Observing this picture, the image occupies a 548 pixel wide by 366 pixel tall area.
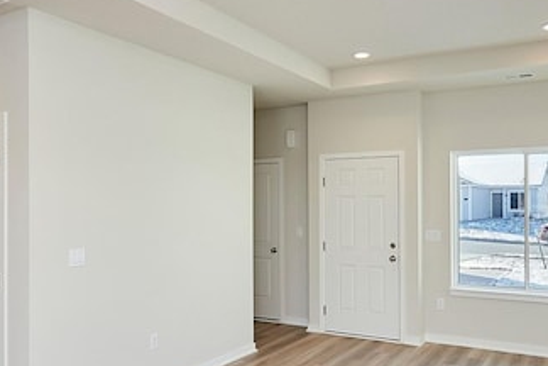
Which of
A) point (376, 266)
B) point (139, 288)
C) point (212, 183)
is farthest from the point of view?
point (376, 266)

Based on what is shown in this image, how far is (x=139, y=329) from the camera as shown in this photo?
4.07 meters

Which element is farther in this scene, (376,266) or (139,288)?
(376,266)

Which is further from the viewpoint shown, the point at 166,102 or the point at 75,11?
the point at 166,102

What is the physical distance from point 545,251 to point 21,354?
475cm

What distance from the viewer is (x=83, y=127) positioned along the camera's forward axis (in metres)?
3.68

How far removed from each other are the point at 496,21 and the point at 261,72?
2042 mm

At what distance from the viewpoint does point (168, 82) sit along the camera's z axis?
4.38 meters

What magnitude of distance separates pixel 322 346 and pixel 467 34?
338 cm

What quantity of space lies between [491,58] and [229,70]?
241cm

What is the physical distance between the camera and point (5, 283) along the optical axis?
135 inches

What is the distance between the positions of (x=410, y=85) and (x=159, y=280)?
3131 millimetres

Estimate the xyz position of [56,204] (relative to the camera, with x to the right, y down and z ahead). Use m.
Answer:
(-1.40, 0.14, 3.50)

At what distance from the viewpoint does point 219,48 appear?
13.6 ft

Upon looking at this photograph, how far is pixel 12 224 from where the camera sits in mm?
3415

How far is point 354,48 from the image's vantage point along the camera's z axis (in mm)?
4792

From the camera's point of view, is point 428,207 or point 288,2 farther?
point 428,207

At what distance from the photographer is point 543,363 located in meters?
4.77

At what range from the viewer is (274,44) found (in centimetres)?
462

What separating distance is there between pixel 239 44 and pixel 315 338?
3.37 m

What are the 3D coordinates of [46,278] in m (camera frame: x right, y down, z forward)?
(-1.44, 0.61, 3.42)

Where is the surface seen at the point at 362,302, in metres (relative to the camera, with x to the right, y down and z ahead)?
(1.01, 1.35, 5.82)

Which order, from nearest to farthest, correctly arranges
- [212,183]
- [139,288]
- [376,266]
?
[139,288] → [212,183] → [376,266]
